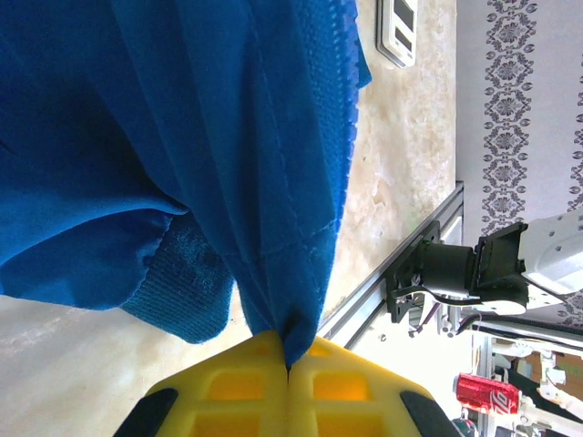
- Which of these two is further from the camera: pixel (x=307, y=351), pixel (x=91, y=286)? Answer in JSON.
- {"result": "pixel (x=91, y=286)"}
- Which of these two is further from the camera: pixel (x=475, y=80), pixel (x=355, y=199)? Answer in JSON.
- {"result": "pixel (x=475, y=80)"}
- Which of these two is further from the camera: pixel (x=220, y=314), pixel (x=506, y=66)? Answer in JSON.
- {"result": "pixel (x=506, y=66)"}
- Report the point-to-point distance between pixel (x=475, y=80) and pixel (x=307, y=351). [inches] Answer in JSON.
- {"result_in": 27.6}
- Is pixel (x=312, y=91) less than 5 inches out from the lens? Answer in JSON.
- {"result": true}
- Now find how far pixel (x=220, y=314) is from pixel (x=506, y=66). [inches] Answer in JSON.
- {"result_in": 26.5}
